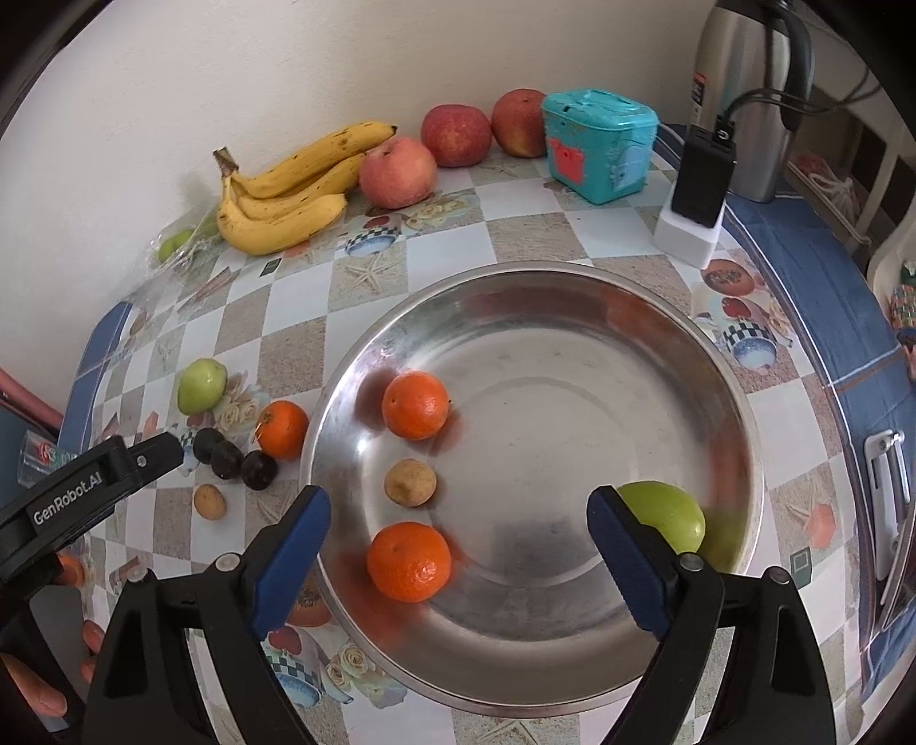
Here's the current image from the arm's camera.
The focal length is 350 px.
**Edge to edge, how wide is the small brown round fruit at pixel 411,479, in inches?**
Around 1.0 inches, I'd say.

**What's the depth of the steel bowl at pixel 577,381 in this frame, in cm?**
Looks like 19.4 centimeters.

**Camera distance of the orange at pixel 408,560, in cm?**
Roughly 14.2 centimeters.

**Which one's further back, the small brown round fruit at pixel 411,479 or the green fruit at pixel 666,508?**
The small brown round fruit is further away.

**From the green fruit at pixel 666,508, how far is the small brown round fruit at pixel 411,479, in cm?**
My estimate is 12.0 centimeters.

